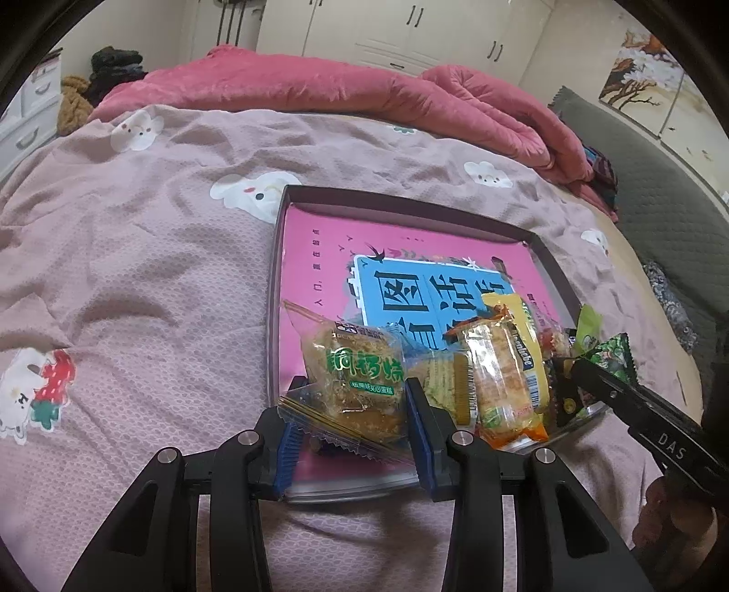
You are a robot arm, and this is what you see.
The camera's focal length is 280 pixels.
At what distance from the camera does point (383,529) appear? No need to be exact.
Depth: 4 inches.

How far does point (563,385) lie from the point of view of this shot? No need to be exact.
That's 6 inches.

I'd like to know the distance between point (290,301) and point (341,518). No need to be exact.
It comes to 5 inches.

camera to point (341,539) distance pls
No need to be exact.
The depth is 4 inches.

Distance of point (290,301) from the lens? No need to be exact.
It's roughly 7 inches from the lens.

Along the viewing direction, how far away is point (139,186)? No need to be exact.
Roughly 8 inches from the viewpoint.

